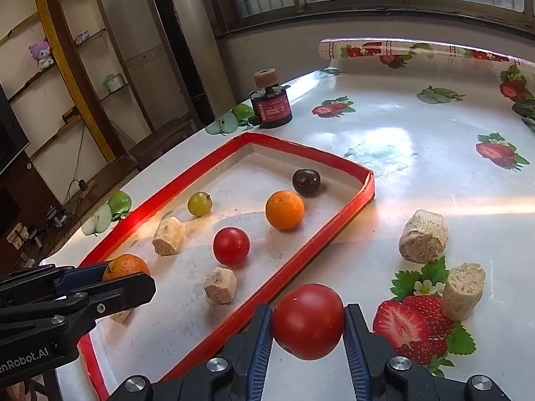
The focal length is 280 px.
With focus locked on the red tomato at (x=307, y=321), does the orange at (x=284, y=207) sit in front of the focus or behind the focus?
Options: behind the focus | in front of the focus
behind the focus
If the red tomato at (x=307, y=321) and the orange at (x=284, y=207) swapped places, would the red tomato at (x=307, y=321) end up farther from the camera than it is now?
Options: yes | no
yes
